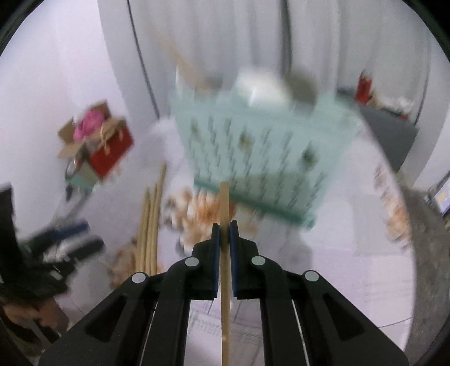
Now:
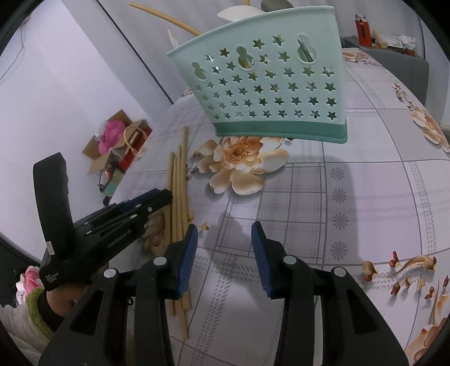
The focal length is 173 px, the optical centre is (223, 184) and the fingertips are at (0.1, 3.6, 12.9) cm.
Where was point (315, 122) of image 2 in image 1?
[291, 205]
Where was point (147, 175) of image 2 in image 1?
[120, 205]
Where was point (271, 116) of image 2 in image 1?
[252, 189]
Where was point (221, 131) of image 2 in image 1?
[200, 182]
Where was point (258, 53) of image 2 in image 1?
[261, 137]
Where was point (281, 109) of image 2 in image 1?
[263, 187]
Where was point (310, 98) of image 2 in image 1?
[294, 187]
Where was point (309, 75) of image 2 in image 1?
[303, 171]
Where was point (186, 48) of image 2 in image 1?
[191, 109]
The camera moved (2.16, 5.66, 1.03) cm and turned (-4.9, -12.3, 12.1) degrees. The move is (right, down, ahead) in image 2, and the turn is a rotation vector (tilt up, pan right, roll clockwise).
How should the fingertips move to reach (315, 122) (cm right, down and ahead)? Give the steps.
Match in image 1: (291, 205)
Lens distortion: too large to triangulate
Depth: about 16.0 cm
Right of the camera: about 10.0 cm
Down from the camera: about -6.7 cm
From the fingertips = (right, down, depth) - fingertips = (10.0, -6.7, 16.0) - (0.1, 3.6, 12.9) = (9.9, -10.3, 3.1) cm
Would closing now pinch that exact spot? no
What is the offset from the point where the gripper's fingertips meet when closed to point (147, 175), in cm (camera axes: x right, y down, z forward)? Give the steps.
Match in image 1: (120, 205)
Lens distortion: too large to triangulate
Depth: about 28.6 cm
Right of the camera: about -13.4 cm
Down from the camera: about -1.6 cm
From the fingertips = (right, down, depth) - fingertips = (-13.4, -1.6, 28.6) - (0.1, 3.6, 12.9) = (-13.5, -5.2, 15.7) cm
Would closing now pinch that exact spot? no
